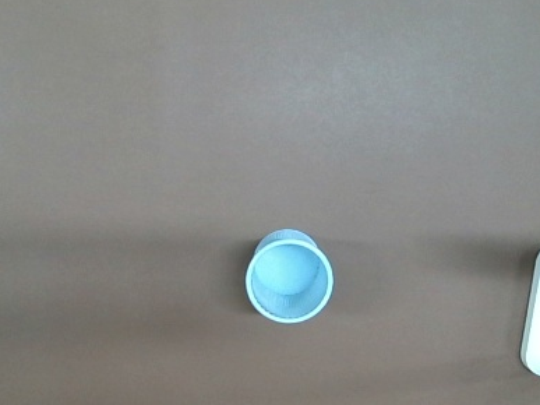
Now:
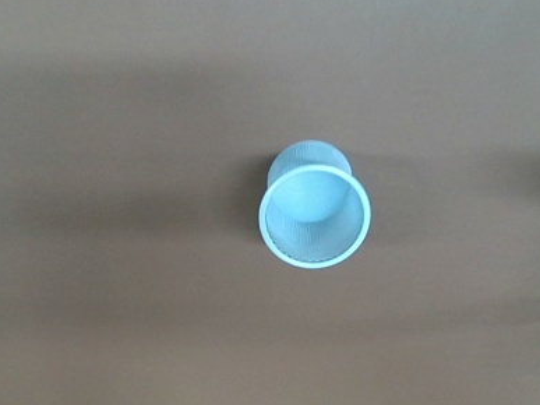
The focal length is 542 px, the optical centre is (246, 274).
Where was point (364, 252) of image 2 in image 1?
[333, 317]
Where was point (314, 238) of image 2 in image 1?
[291, 303]
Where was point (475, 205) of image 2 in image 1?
[420, 279]
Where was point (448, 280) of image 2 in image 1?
[406, 343]
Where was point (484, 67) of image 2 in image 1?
[415, 172]
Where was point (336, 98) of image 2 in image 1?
[305, 196]
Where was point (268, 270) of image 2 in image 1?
[255, 336]
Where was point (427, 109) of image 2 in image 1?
[375, 203]
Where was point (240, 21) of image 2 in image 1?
[231, 140]
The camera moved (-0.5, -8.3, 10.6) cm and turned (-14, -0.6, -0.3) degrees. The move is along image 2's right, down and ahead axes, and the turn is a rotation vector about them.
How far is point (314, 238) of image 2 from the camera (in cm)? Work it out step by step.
Match in image 1: (291, 303)
Lens distortion: small
Without the rotation = (291, 303) rotated by (14, 0.6, 0.3) degrees = (298, 169)
Parallax in y = 169 − 238 = -69 px
Pixels from centre = 169 − 274 = -105 px
Depth = (focal length × move down − pixels from centre × move ahead) / parallax = (542 × (-8.3) − (-105) × 10.6) / (-69) = (-4498.6 − (-1113)) / (-69) = -3385.6 / (-69) = 49.1 cm
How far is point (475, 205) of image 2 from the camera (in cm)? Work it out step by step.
Match in image 1: (420, 279)
Lens distortion: small
Without the rotation = (420, 279) rotated by (14, 0.6, 0.3) degrees = (432, 145)
Parallax in y = 145 − 205 = -60 px
Pixels from centre = 145 − 274 = -129 px
Depth = (focal length × move down − pixels from centre × move ahead) / parallax = (542 × (-8.3) − (-129) × 10.6) / (-60) = (-4498.6 − (-1367.4)) / (-60) = -3131.2 / (-60) = 52.2 cm
